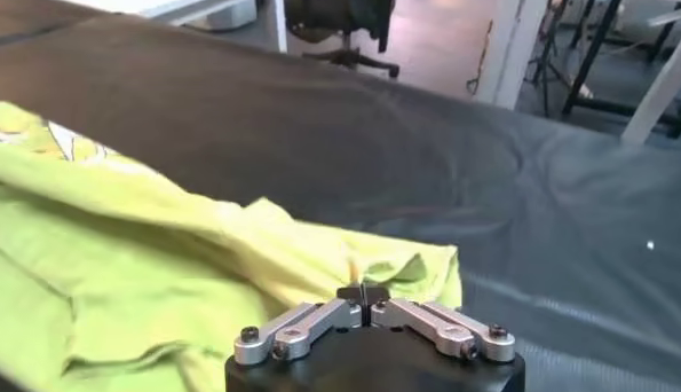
Depth of the point at (663, 153) from the viewer? Answer: 42.6 centimetres
is the point at (628, 148) further away than 100 centimetres from cam Answer: nope
how about the point at (104, 196), is it farther than 20 centimetres from the camera Answer: yep
Let me know the depth of the shirt at pixel (148, 249). Answer: 29.6 centimetres
Need depth of the point at (436, 194) from the camera. Answer: 37.3 centimetres
The point at (10, 5) is how far from the camera? Answer: 78.4 centimetres
Can you measure the point at (663, 153) to the point at (10, 5)? Answer: 115.8 centimetres
